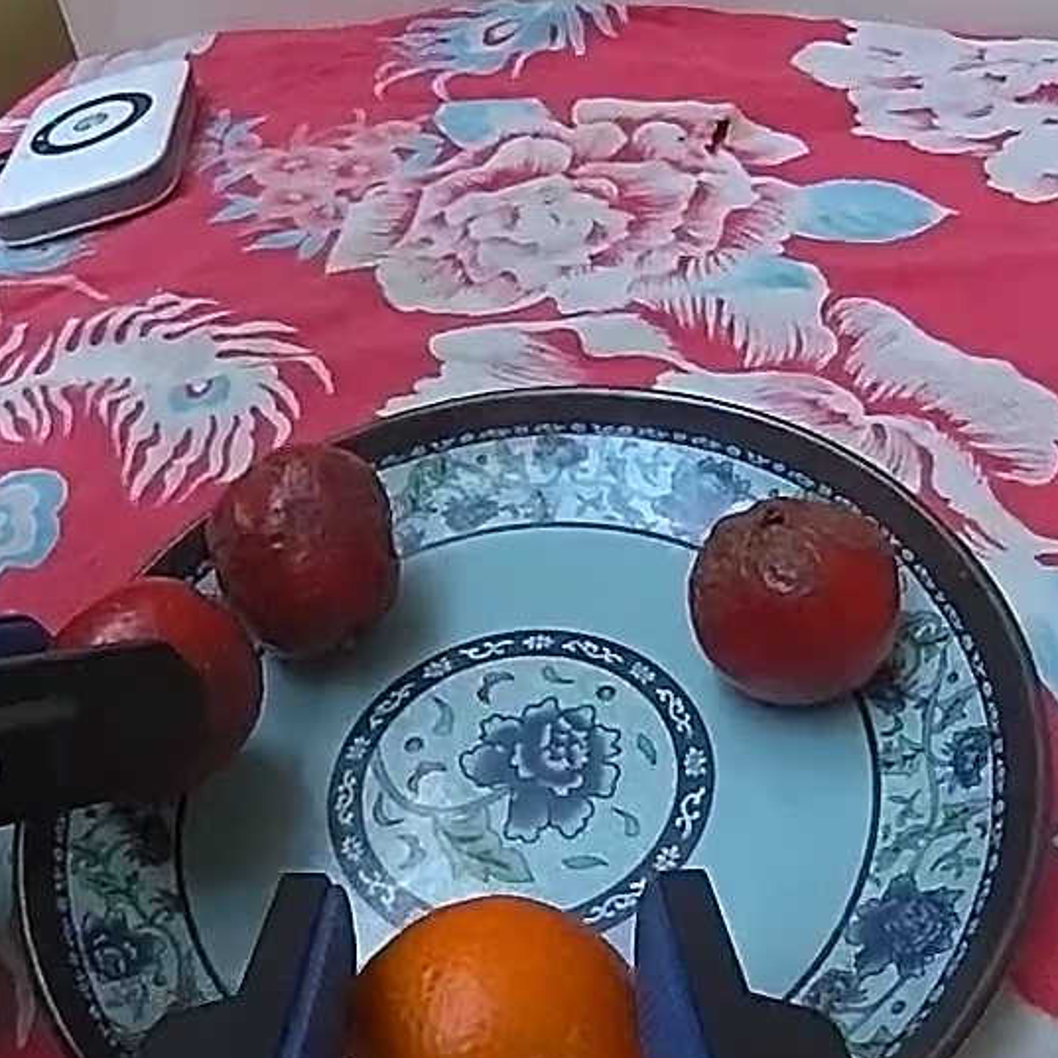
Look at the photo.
In a left-right flipped copy of this picture, which side would the orange at (493, 1047) be on relative to the red apple at (798, 584), left or right?
Right

Between the red apple at (798, 584) and the orange at (493, 1047), which has the larger pixel column number, counting from the image's left edge: the orange at (493, 1047) or the red apple at (798, 584)?
The red apple

